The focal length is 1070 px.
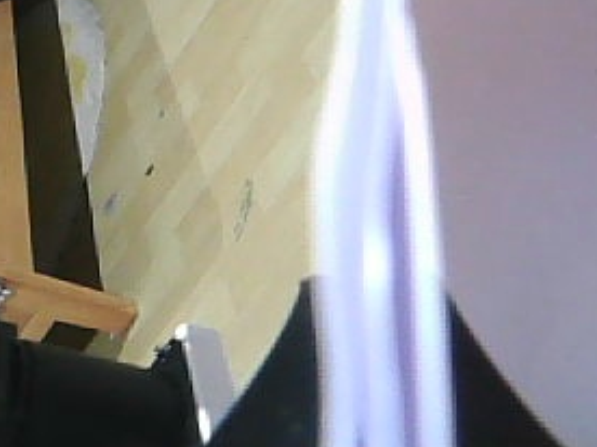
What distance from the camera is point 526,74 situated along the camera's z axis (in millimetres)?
152

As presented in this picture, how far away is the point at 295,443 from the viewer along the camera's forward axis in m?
0.08

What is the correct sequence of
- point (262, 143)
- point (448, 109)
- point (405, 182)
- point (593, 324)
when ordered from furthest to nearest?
point (262, 143)
point (593, 324)
point (448, 109)
point (405, 182)

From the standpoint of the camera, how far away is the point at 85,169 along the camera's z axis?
97.41 inches

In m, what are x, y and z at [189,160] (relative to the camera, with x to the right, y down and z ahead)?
(-0.214, -0.125, 2.139)

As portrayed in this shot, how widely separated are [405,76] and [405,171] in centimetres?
1.0

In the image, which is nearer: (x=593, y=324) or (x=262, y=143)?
(x=593, y=324)

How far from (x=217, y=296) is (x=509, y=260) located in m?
1.75

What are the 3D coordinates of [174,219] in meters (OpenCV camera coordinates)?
(-0.239, -0.010, 2.117)

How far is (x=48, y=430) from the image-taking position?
519 millimetres

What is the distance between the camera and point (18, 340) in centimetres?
52.9

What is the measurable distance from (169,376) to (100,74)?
2107 millimetres

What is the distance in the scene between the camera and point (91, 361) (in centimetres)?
56.1

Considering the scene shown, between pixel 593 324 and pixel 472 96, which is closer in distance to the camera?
pixel 472 96

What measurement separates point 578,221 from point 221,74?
199.8cm

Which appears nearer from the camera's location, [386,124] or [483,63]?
[386,124]

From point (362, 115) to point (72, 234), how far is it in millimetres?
2300

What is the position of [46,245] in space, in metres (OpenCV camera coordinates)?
(-0.529, 0.041, 2.342)

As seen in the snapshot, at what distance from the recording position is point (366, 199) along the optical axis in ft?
0.31

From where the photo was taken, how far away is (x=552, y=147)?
16.2 cm

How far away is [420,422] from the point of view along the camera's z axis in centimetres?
8.9

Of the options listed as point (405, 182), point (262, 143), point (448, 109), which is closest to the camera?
point (405, 182)
